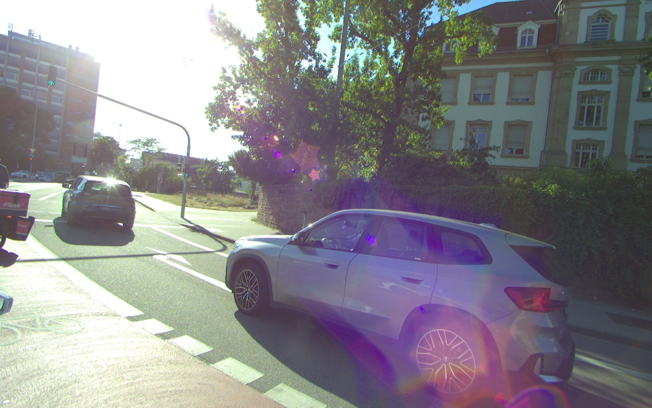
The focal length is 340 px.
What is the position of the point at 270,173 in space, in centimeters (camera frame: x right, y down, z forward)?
(-335, -225, 1980)

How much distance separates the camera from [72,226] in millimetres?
10695

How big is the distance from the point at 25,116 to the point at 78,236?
9662cm

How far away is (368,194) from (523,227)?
5.11 metres

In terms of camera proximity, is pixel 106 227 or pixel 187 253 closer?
pixel 187 253

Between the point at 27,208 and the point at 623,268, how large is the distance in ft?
41.3

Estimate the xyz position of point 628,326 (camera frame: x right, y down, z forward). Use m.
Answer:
(5.73, 2.07, 6.38)

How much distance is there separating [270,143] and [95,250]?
488 inches

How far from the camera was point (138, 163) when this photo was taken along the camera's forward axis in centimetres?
5172

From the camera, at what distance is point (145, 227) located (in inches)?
535

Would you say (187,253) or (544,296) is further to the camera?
(187,253)

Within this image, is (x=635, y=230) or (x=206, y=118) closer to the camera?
(x=635, y=230)

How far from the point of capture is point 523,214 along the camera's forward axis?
886cm

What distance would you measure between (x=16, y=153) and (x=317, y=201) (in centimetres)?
9783

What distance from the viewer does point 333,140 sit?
15869mm

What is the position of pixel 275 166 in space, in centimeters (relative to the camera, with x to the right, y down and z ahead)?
(-293, -255, 1900)

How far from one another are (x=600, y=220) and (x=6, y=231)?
12.6 m

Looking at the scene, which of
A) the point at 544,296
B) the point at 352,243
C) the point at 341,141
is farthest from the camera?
the point at 341,141

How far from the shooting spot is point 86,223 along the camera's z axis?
40.1 ft

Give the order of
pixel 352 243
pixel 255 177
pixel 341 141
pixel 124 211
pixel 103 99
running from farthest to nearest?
1. pixel 255 177
2. pixel 103 99
3. pixel 341 141
4. pixel 124 211
5. pixel 352 243

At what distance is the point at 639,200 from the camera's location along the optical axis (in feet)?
24.7

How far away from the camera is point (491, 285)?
2894 mm

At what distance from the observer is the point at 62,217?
1279 centimetres
